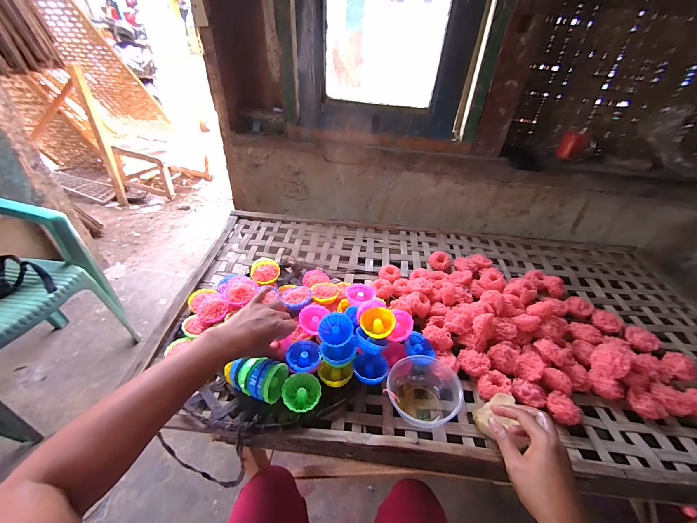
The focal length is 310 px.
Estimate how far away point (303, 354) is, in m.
0.524
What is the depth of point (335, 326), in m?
0.531
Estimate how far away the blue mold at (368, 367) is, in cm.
51.5
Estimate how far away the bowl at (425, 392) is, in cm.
49.8
